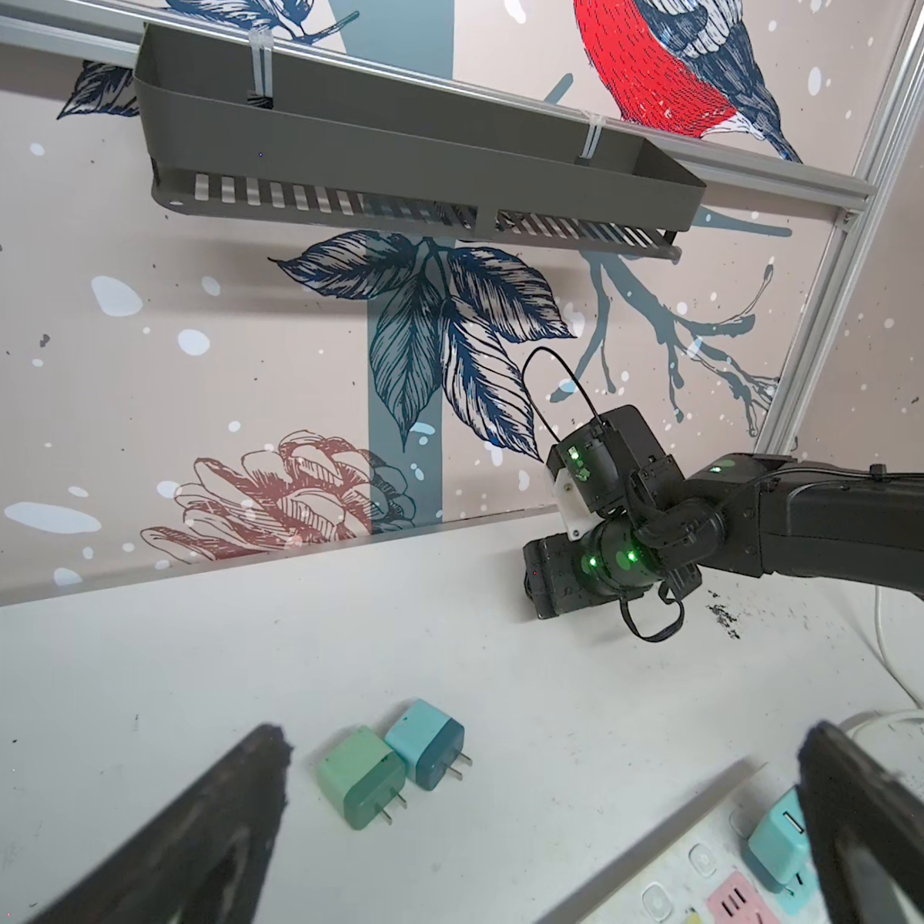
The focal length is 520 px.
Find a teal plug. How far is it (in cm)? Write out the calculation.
Position in the image: (425, 741)
Edges: (399, 719), (460, 774)
Size in the image = √((460 - 399)² + (774 - 719)²) = 82 px
True size ≈ 6.0 cm
Distance = focal length · true size / size in the image = 520 · 6.0 / 82 = 38.0 cm
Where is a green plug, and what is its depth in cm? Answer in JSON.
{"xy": [361, 772], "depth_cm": 34.7}
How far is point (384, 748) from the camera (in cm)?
36.5
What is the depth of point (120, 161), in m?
0.395
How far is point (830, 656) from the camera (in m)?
0.542
